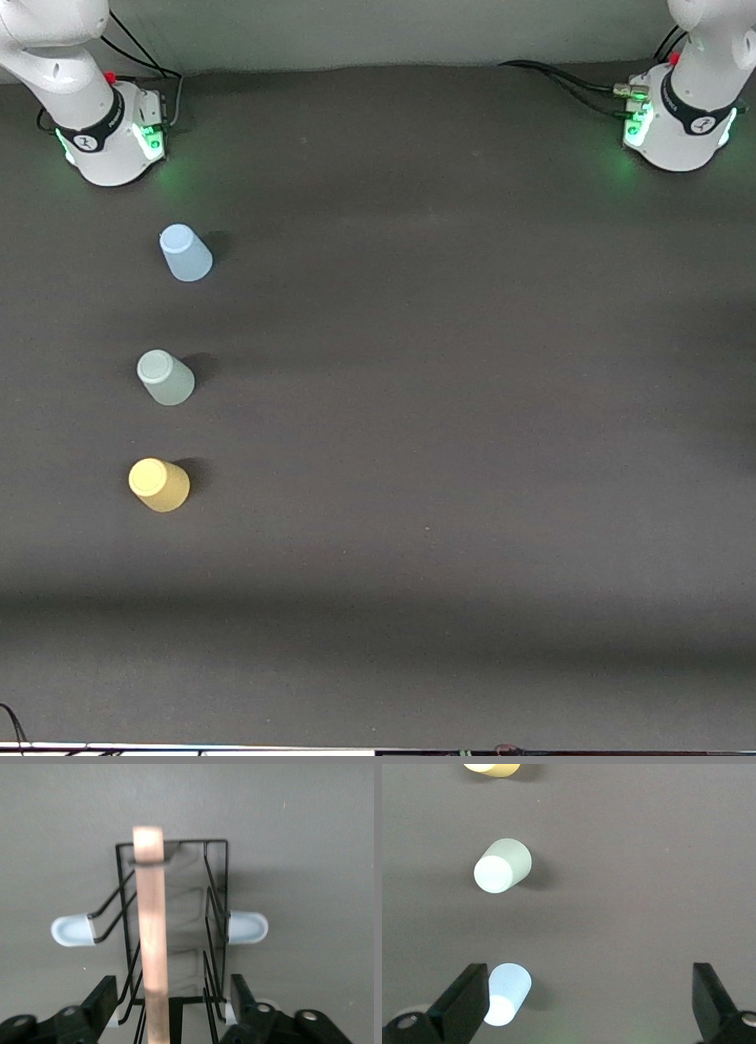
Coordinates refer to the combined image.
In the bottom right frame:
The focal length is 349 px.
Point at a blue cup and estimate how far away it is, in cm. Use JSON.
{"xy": [507, 993], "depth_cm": 55.6}
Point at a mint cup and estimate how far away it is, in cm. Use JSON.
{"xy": [501, 866], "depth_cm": 49.3}
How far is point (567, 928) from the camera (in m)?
0.608
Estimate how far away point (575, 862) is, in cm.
57.8
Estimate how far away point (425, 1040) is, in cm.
10.0
